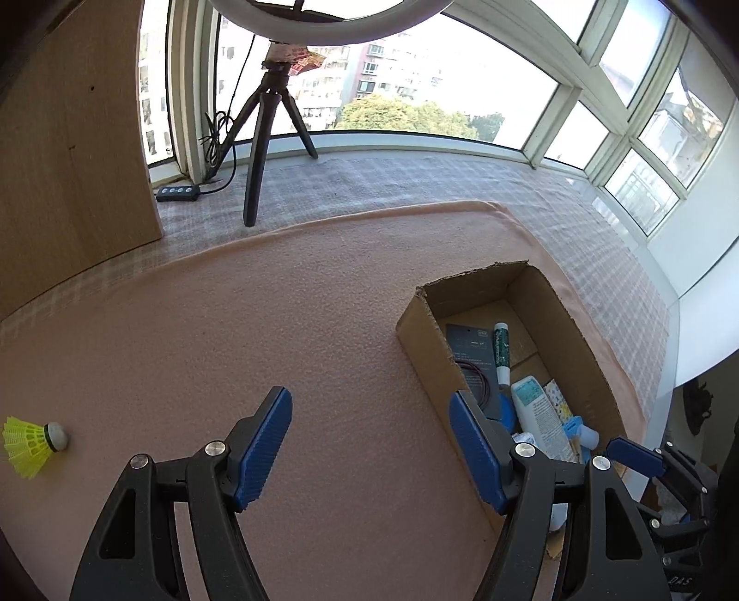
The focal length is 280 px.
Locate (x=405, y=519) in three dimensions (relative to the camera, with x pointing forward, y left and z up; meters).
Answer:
(0.179, -0.027, -0.159)

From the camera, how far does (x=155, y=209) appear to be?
239 millimetres

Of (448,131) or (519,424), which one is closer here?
(519,424)

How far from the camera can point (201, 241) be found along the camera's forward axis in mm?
275

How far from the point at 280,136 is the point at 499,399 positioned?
49.1 centimetres

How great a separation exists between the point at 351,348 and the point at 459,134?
2.024 feet

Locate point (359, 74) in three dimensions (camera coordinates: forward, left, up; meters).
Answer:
(0.359, 0.020, 0.416)

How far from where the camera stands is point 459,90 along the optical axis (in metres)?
0.455

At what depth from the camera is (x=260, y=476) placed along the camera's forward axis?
2.82 inches

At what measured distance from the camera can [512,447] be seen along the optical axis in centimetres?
7.2

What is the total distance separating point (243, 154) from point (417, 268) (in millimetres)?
324

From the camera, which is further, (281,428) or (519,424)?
(519,424)

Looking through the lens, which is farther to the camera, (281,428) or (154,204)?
(154,204)

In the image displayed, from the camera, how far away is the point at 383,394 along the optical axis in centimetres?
23.3

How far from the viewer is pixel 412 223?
14.28 inches

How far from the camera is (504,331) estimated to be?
0.886 ft

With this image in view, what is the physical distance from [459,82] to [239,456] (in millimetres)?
688

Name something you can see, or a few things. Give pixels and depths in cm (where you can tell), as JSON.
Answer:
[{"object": "lamp ring", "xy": [333, 27]}, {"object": "box wall", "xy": [429, 356], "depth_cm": 21.7}]
